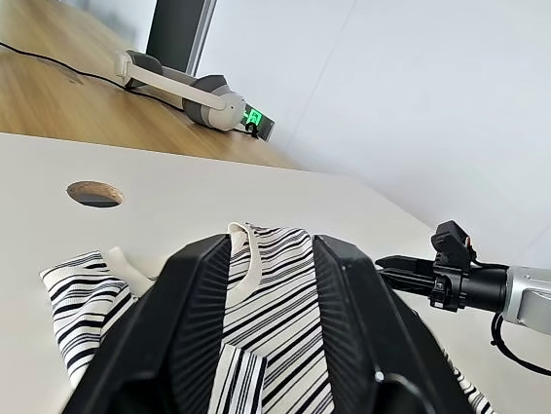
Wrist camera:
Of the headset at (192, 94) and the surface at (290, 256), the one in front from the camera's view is the surface at (290, 256).
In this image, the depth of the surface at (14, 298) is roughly 17.6 centimeters.
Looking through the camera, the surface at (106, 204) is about 29.2 centimeters away.
